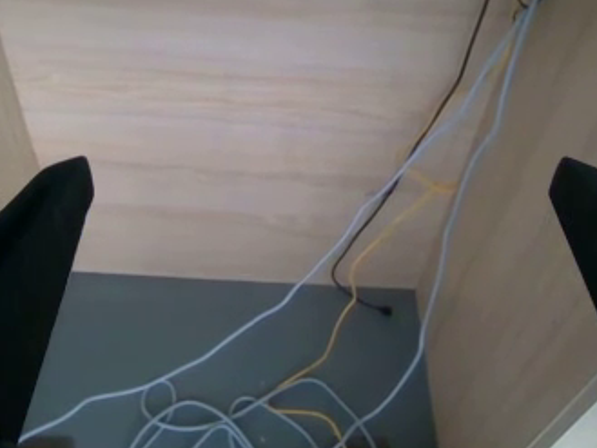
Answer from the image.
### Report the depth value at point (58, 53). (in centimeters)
Point (58, 53) lies at roughly 92.0 cm from the camera.

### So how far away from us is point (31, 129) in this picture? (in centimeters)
As far as I can tell, point (31, 129) is 102.9 cm from the camera.

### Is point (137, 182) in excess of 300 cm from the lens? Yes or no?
no

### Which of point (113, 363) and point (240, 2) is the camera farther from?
Of point (113, 363) and point (240, 2), the more distant from the viewpoint is point (113, 363).

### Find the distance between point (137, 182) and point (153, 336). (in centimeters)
The Euclidean distance from point (137, 182) to point (153, 336) measures 34.3 cm.

